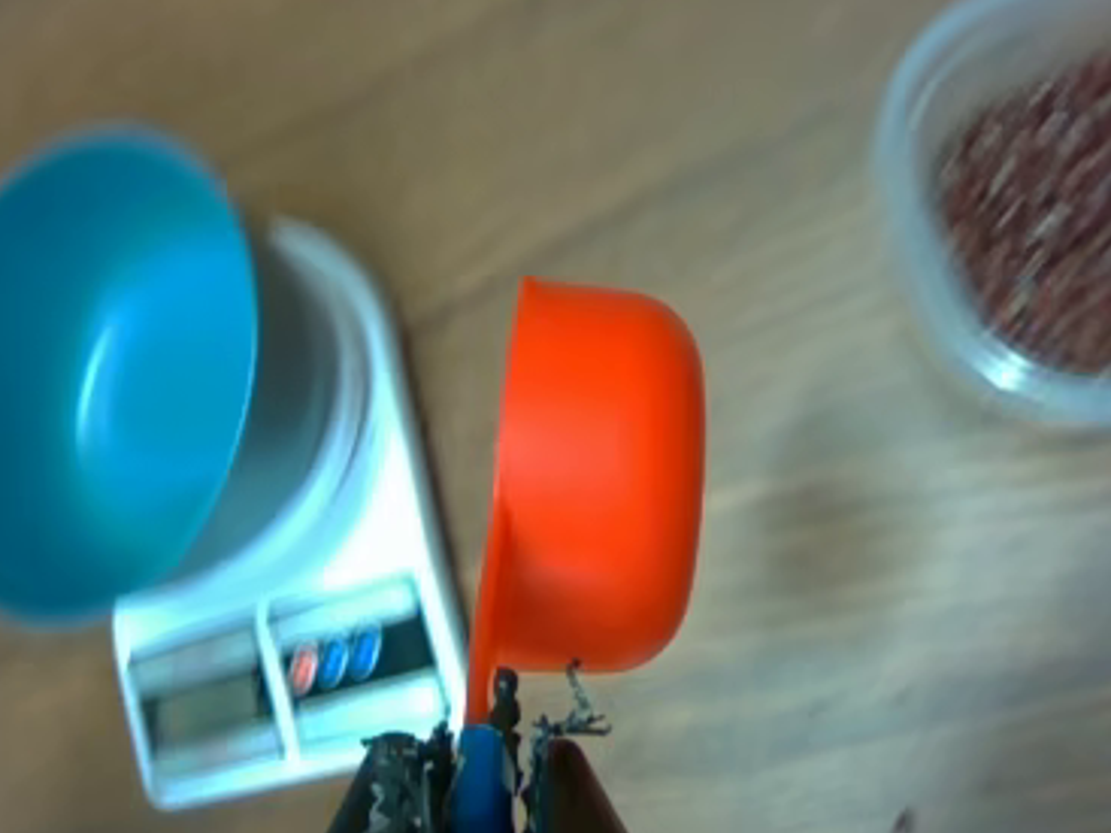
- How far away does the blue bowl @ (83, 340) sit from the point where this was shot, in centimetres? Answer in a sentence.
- The distance between the lens and the blue bowl @ (83, 340) is 40.3 centimetres.
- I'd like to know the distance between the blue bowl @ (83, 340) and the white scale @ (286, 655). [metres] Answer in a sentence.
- A straight line from the blue bowl @ (83, 340) to the white scale @ (286, 655) would be 0.155 metres long.
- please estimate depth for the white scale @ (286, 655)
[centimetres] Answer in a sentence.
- The white scale @ (286, 655) appears at a camera distance of 37.4 centimetres.
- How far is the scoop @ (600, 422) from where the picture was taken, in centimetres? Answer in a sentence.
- In camera coordinates, the scoop @ (600, 422) has a depth of 13.4 centimetres.
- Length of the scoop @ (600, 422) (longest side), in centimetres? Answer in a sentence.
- Based on the photo, the length of the scoop @ (600, 422) is estimated at 5.4 centimetres.
